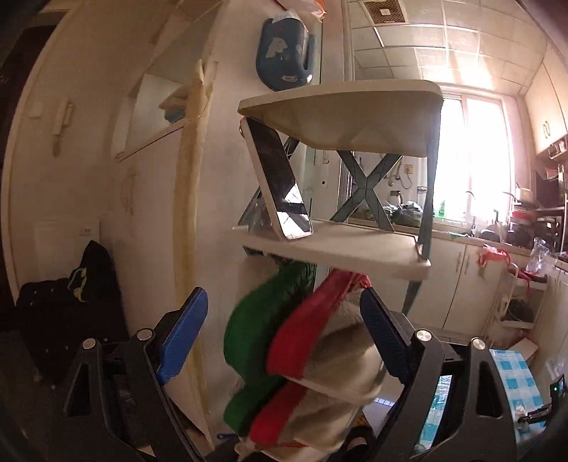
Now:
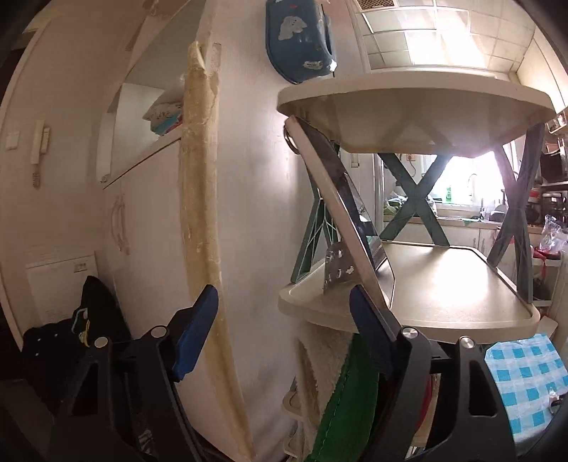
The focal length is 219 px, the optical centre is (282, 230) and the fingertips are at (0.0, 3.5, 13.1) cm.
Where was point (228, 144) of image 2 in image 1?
[215, 135]
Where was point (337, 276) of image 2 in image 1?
[261, 223]
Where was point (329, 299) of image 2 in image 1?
[255, 232]
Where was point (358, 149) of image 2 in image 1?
[320, 146]
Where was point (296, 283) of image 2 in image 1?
[240, 226]
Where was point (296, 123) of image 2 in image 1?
[245, 121]
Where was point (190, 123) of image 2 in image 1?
[189, 117]
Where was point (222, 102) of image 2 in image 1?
[213, 104]
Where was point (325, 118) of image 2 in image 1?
[284, 120]
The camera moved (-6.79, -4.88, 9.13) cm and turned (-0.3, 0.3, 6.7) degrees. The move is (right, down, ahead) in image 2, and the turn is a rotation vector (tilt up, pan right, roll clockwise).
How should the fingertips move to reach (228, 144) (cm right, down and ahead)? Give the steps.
Match in image 1: (215, 135)
Lens distortion: too large to triangulate
Depth ≈ 21.6 cm
Right of the camera ≈ -5.7 cm
Down from the camera ≈ -9.3 cm
From the fingertips = (right, down, depth) − fingertips = (-5.7, -9.3, 21.6) − (0.0, 3.5, 13.1) = (-5.7, -12.8, 8.5) cm
Between the fingers? no
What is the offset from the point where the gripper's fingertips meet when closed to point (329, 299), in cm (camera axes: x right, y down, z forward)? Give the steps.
Match in image 1: (255, 232)
Lens distortion: small
Corrected for the turn = (255, 232) rotated by (0.3, -0.3, -6.7) degrees = (254, 234)
Parallax in x = 254 − 329 = -75 px
Pixels from centre = 254 − 282 = -28 px
Depth = (focal length × move right − pixels from centre × move ahead) / parallax = (219 × (-6.79) − (-28) × 9.13) / (-75) = (-1487.01 − (-255.64)) / (-75) = -1231.37 / (-75) = 16.4 cm
Right of the camera ≈ 3.7 cm
Down from the camera ≈ 5.4 cm
From the fingertips = (right, down, depth) − fingertips = (3.7, 5.4, 16.4) − (0.0, 3.5, 13.1) = (3.7, 1.9, 3.3) cm
Between the fingers? no
